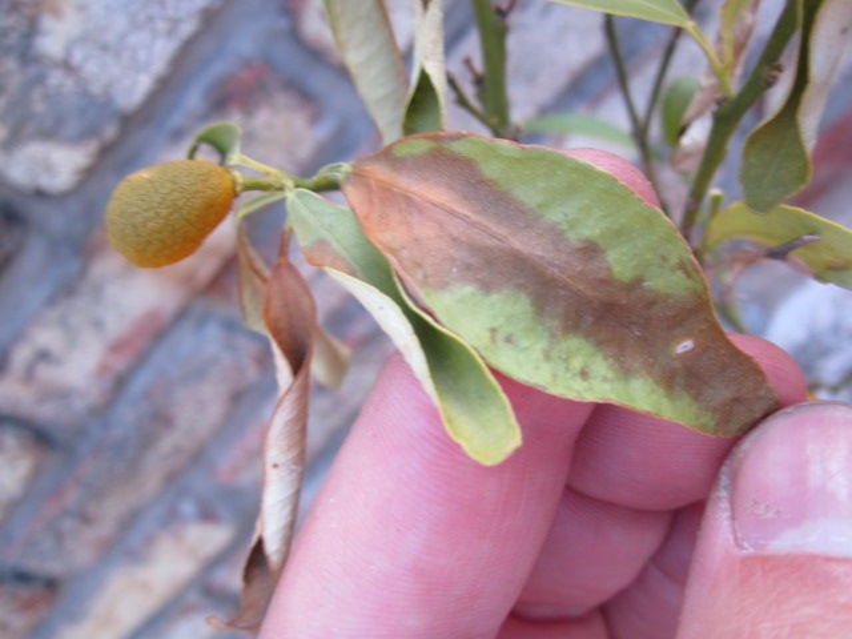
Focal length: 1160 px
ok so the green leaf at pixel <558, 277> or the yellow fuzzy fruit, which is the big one The green leaf.
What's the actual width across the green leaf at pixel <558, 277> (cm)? 3.2 centimetres.
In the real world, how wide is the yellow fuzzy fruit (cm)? 1.4 centimetres.
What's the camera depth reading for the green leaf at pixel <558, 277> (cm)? 16.5 centimetres.
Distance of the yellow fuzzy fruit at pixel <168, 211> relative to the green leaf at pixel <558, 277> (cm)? 5.8 centimetres.
